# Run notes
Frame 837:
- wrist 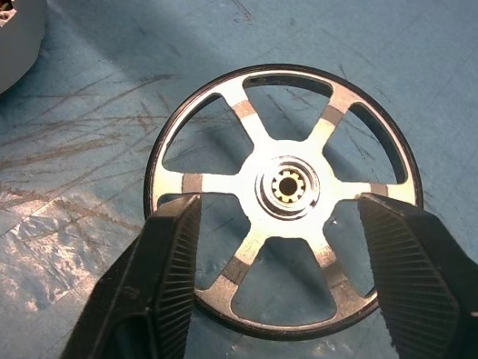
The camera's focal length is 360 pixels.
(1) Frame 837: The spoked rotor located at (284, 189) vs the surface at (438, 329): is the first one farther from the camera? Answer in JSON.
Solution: {"result": true}
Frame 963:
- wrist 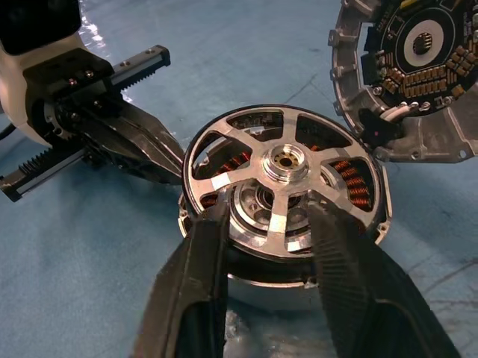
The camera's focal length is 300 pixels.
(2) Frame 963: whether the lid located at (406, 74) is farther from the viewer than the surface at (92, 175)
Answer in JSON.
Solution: {"result": false}
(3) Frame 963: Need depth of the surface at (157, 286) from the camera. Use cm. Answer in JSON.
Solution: {"result_cm": 6.3}
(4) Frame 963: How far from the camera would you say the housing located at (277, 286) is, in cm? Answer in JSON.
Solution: {"result_cm": 9.5}
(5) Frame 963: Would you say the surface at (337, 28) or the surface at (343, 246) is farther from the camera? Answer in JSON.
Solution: {"result": "surface at (337, 28)"}
